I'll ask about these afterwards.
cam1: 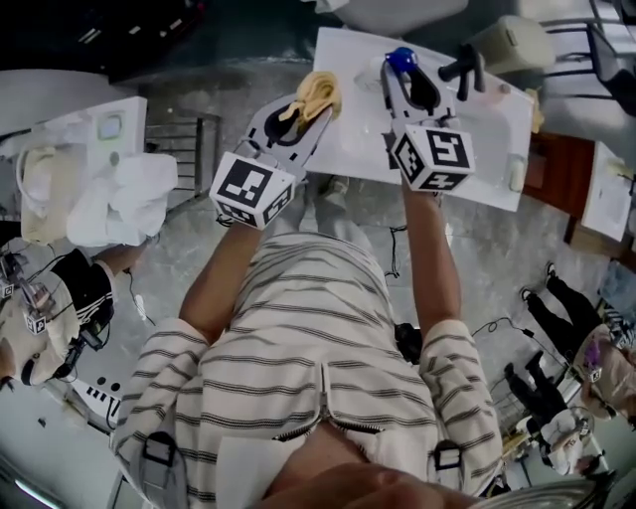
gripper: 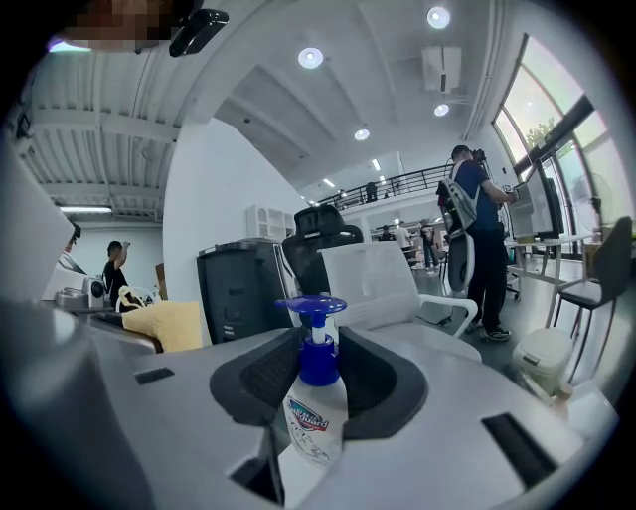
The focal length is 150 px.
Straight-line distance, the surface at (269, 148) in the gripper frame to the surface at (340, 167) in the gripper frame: 2.67 m.
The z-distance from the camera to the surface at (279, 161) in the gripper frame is 5.12 m.
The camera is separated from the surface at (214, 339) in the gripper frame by 0.99 m.
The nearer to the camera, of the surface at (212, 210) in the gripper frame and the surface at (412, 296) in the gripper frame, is the surface at (412, 296) in the gripper frame.
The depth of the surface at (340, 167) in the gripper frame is 5.24 m.
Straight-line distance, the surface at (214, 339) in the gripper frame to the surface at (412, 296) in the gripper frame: 1.43 m.
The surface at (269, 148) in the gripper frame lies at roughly 4.52 m from the camera.
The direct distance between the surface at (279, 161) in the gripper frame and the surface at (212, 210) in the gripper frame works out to 4.46 m.
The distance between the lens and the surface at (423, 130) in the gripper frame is 3.51 m.
